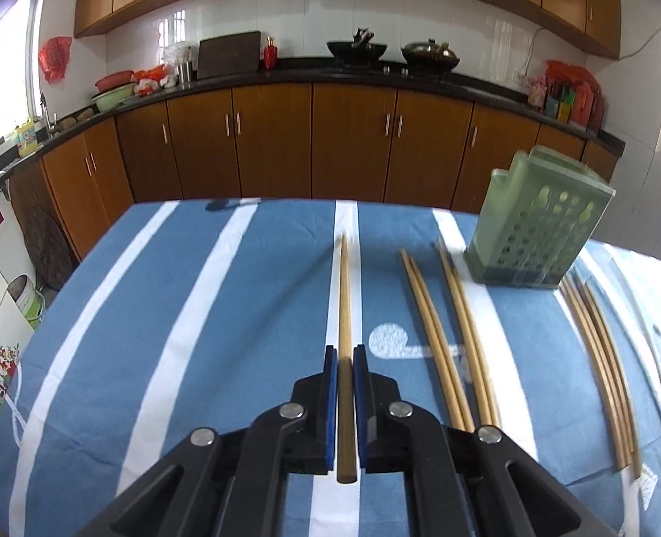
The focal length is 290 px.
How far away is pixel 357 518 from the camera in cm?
11.9

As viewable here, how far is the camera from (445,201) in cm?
146.8

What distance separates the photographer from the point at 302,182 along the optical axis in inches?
56.98

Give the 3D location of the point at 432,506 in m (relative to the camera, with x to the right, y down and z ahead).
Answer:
(0.020, 0.048, 0.041)

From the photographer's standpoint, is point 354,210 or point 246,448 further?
point 354,210

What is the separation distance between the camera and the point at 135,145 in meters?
1.274

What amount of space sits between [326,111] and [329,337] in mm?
1251

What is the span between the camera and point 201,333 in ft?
0.719

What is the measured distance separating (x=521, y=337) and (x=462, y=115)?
131.0 cm

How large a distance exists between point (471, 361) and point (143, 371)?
0.265 meters

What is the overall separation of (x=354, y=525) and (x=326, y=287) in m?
0.199

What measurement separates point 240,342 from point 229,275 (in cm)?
8.2

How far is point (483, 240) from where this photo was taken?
0.268 m

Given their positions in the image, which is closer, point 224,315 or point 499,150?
point 224,315

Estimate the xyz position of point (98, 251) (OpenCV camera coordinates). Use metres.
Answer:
(-0.321, -0.029, 0.302)

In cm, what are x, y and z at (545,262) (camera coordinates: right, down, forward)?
(23.2, -1.0, 24.9)

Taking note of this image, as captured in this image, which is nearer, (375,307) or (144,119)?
(375,307)

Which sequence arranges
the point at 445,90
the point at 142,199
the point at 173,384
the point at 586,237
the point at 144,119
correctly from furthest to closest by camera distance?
1. the point at 142,199
2. the point at 144,119
3. the point at 445,90
4. the point at 586,237
5. the point at 173,384

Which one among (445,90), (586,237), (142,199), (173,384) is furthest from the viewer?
(142,199)

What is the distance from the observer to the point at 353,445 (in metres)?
0.083

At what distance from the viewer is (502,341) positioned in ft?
0.719

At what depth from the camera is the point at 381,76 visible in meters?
1.117

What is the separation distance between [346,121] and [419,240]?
111.1 centimetres
